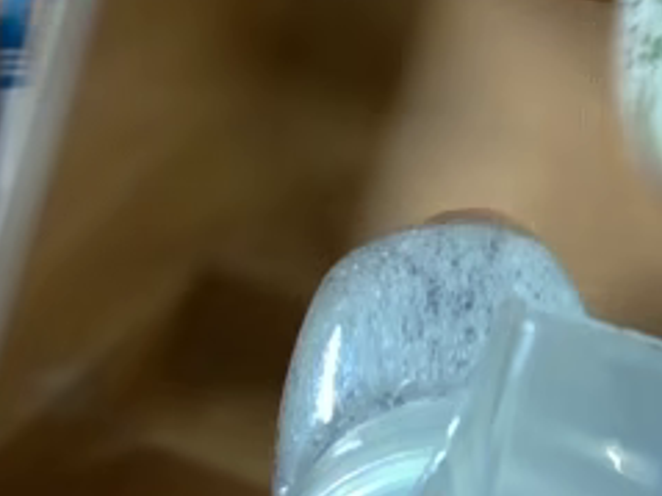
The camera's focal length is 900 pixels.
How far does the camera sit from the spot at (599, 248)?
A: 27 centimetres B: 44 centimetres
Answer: A
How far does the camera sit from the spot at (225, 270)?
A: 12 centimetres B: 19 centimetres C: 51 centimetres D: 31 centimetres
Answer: D
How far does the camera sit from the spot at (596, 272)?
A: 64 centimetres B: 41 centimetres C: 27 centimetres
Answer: C
